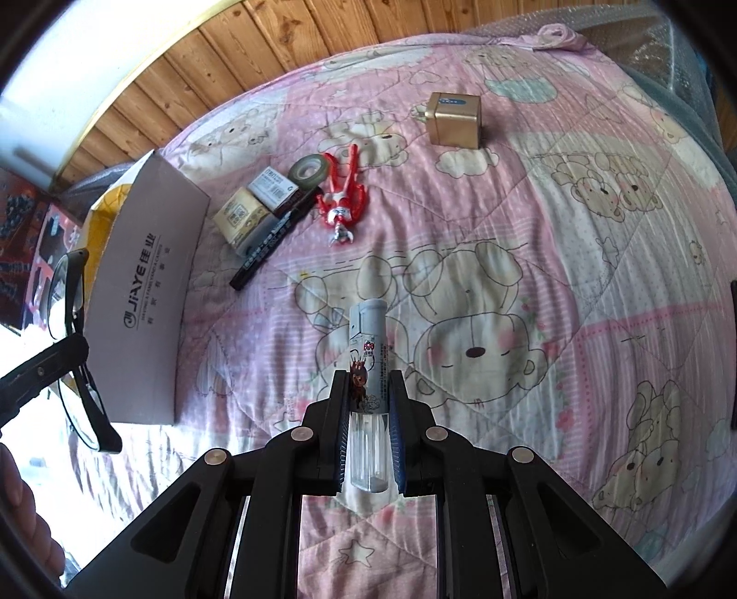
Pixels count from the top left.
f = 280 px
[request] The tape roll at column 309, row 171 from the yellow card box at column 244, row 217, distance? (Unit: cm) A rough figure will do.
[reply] About 9 centimeters.
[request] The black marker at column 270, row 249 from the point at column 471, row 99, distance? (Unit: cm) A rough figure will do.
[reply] About 26 centimeters.
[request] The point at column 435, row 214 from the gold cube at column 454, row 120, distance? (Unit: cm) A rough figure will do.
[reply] About 10 centimeters.
